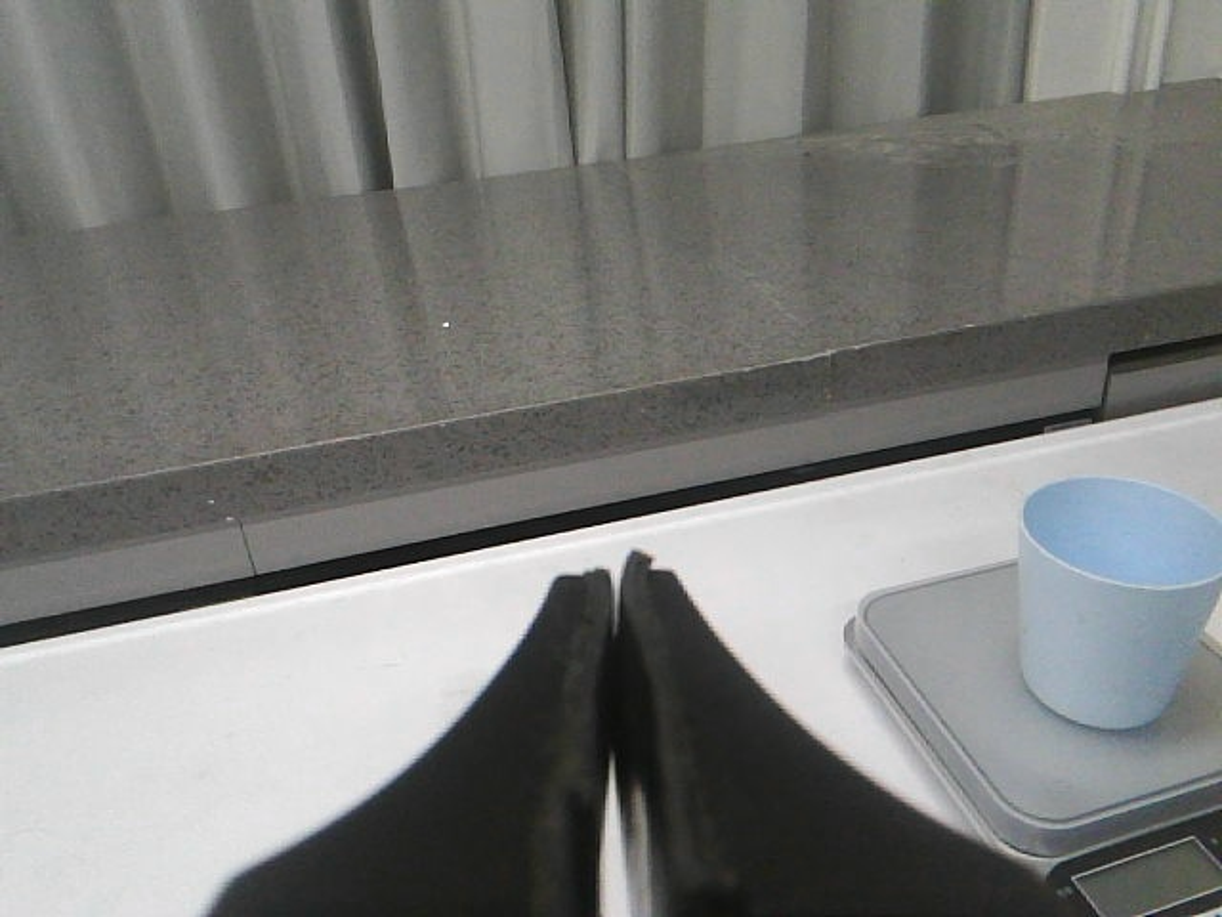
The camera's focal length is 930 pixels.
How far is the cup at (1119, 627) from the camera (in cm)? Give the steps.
Physical span ≈ 10.0 cm
Endpoints: (1119, 480), (1119, 728)
Span in the image = 728 − 480 = 248 px
Distance from the camera = focal length × physical span / span in the image = 930 × 10.0 / 248 = 37.5 cm
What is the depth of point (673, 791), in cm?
7.3
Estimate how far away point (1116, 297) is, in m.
0.628
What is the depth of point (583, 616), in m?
0.107
